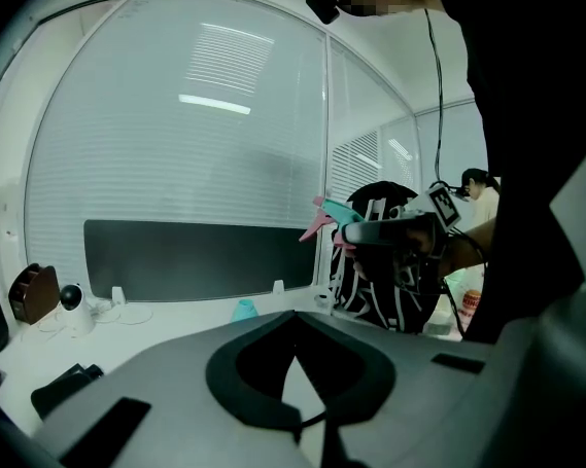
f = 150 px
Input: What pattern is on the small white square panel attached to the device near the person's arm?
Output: A black-and-white square marker
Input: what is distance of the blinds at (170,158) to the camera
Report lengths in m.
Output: 0.392
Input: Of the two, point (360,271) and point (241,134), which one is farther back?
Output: point (241,134)
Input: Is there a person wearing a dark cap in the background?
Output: Yes, a person in a dark cap is in the background on the right.
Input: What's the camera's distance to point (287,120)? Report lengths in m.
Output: 0.576
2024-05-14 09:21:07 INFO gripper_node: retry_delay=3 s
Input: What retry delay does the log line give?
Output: 3 s
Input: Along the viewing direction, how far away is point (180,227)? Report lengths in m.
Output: 0.393
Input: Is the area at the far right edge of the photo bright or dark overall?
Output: Dark
